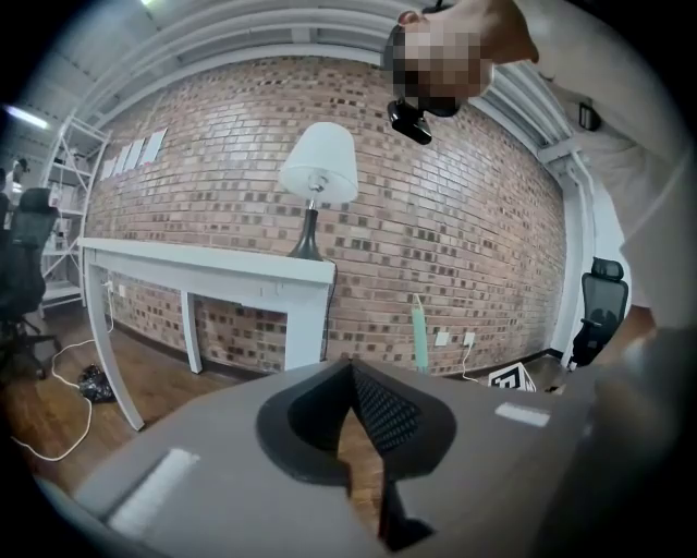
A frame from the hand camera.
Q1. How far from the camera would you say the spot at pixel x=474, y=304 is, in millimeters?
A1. I'd estimate 953 mm.

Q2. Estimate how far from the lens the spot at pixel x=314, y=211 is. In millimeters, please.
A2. The camera is 411 mm from the spot at pixel x=314, y=211.

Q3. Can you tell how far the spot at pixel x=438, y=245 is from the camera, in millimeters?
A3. The spot at pixel x=438, y=245 sits about 877 mm away.

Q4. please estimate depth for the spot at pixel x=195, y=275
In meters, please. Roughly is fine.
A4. Maybe 0.20 m.

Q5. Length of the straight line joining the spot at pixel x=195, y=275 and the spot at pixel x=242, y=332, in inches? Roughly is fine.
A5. It's about 29 in.

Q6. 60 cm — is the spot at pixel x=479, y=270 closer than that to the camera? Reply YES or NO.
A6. NO

